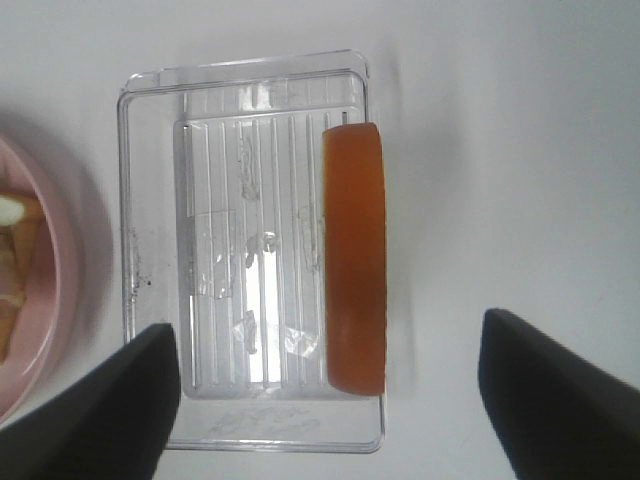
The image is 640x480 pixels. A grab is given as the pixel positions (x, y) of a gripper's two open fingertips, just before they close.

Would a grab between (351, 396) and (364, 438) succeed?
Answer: No

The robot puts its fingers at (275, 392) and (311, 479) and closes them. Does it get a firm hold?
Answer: Yes

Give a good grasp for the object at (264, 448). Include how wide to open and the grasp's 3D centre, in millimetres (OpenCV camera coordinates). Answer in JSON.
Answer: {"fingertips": [[278, 410], [292, 460]], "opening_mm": 29, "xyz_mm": [-20, 122, 287]}

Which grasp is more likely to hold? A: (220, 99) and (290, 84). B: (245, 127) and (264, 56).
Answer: B

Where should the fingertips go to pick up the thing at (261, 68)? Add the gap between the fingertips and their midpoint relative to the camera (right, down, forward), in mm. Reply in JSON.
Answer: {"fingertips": [[192, 150], [242, 41]], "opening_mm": 70, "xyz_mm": [-60, -73, 293]}

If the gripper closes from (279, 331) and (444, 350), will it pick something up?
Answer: Yes

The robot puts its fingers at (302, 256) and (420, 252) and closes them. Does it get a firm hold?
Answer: Yes

